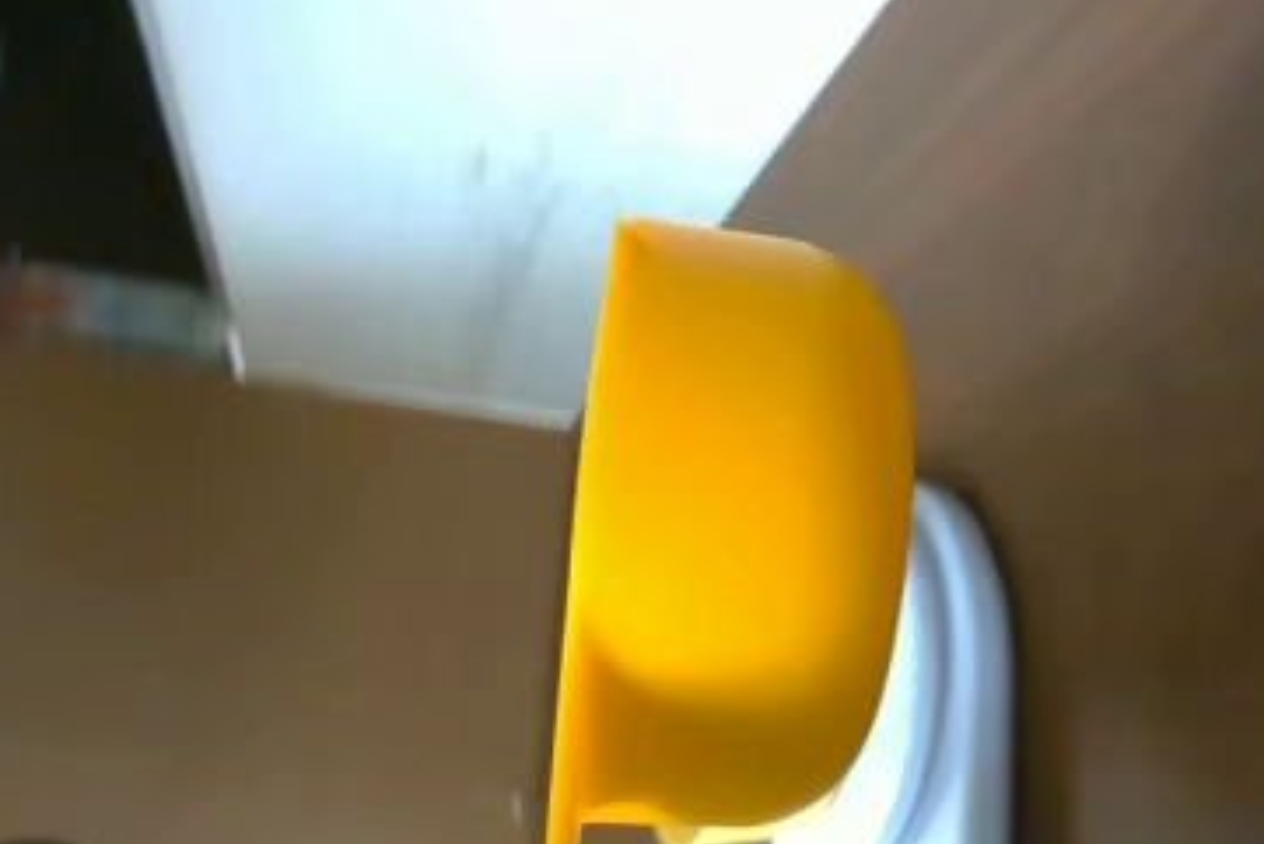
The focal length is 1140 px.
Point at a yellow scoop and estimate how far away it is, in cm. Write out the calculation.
Location: (747, 418)
Opposite edges: (573, 557), (901, 586)
Size in the image = sqrt((901 - 573)^2 + (586 - 557)^2) = 329 px
Actual size: about 2.8 cm
Distance from the camera = focal length * actual size / size in the image = 1140 * 2.8 / 329 = 9.7 cm
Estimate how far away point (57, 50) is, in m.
1.140
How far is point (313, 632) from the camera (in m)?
1.160
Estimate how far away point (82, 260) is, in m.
1.171
